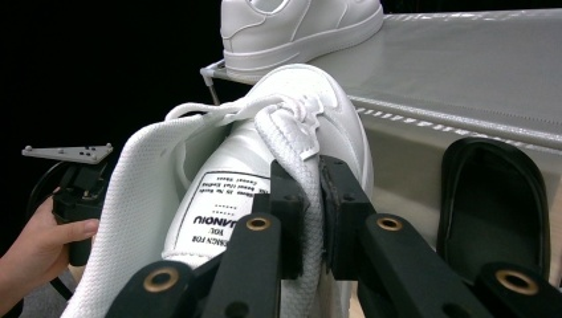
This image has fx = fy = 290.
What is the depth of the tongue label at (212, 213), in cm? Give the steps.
Actual span ≈ 3.1 cm
Endpoints: (187, 247), (243, 174)
Span in pixels = √((243 − 187)² + (247 − 174)²) = 92 px
Distance from the camera = focal length × actual span ÷ span in pixels = 290 × 3.1 ÷ 92 = 9.8 cm
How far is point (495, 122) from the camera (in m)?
0.21
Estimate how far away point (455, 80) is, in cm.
27.1
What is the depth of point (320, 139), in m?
0.12
